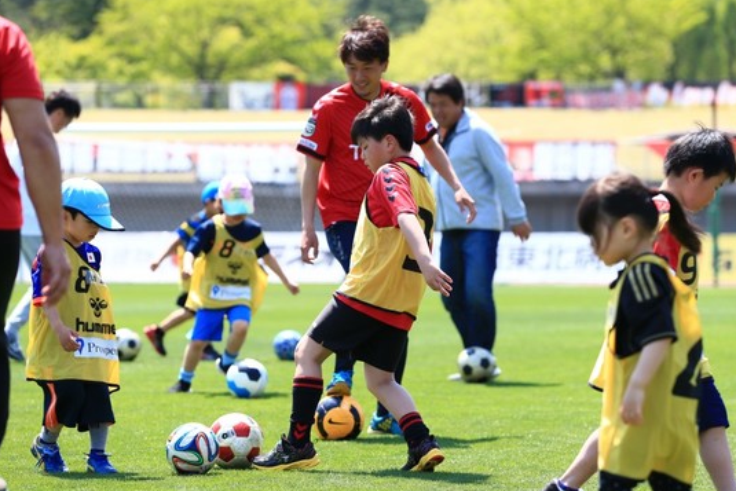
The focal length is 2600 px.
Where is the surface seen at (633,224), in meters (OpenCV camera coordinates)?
(0.85, -0.07, 8.34)

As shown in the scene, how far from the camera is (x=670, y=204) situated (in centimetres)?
961

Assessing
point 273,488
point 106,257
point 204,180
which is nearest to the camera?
point 273,488

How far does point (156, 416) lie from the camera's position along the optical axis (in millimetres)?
16586

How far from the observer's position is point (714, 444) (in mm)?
10210

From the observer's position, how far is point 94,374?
491 inches

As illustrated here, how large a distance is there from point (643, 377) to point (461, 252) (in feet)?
39.4

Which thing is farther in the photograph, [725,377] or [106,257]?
[106,257]

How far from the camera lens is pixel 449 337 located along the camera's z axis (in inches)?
1132

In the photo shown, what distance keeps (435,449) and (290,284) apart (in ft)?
25.7

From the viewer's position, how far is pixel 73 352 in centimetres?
1242

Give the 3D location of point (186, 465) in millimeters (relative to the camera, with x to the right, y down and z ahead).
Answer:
(-859, 1042, 12314)

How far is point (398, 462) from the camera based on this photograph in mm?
12950

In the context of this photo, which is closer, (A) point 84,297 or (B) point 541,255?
(A) point 84,297

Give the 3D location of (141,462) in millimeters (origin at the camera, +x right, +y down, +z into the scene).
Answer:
(-1146, 1098, 13145)

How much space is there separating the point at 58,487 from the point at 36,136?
10.8ft

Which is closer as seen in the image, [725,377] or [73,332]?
[73,332]

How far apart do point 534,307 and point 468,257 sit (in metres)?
17.8

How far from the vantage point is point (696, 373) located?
8443 mm

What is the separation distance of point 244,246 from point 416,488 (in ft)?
30.9

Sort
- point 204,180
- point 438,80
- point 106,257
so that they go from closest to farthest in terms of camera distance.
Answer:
point 438,80, point 106,257, point 204,180

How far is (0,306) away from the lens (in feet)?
29.5

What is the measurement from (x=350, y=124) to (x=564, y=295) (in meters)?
28.3
